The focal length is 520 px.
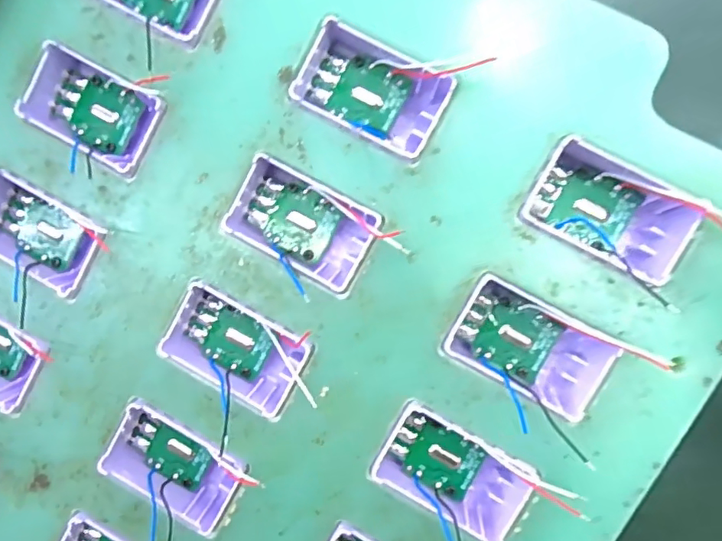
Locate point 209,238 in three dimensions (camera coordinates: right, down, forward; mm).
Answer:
(-34, -7, 114)

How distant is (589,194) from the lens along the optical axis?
11.8 centimetres

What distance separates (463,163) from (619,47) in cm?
3.7

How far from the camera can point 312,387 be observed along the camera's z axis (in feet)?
0.37

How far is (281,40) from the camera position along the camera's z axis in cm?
11.1

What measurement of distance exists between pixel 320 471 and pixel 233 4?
10.5 cm

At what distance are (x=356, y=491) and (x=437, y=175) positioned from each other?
7.2 centimetres

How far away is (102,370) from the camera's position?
116 millimetres

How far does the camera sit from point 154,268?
115mm

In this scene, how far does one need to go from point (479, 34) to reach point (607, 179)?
0.04 metres

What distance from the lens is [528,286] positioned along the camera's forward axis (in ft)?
0.37

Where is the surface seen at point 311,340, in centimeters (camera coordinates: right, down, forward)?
(-1.1, 1.5, 11.4)

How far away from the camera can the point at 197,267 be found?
115 mm

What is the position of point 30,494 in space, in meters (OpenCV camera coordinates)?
(-0.080, 0.054, 0.119)

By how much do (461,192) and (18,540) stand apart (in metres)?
0.13

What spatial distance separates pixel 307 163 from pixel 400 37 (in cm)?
3.3

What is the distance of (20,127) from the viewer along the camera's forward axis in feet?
0.37

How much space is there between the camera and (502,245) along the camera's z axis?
11.2cm
